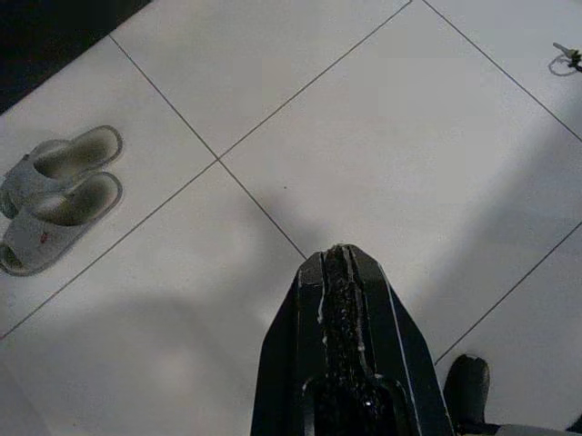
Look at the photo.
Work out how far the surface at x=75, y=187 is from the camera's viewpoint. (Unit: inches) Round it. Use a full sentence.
From the lens, the surface at x=75, y=187 is about 30 in away.
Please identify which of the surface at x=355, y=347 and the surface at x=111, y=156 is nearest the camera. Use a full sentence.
Of the surface at x=355, y=347 and the surface at x=111, y=156, the shallower in depth is the surface at x=355, y=347.
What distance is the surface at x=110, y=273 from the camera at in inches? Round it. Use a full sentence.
Along the camera's viewing axis, the surface at x=110, y=273 is 29 in out.
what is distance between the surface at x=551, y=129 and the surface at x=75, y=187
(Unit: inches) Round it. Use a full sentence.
From the surface at x=551, y=129 to the surface at x=75, y=187 it is 39 in.
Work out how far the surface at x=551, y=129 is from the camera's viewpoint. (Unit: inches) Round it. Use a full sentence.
From the look of it, the surface at x=551, y=129 is 30 in from the camera.
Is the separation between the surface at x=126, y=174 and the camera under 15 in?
no
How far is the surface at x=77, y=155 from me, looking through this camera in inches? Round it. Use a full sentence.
The surface at x=77, y=155 has a depth from the camera of 30 in.
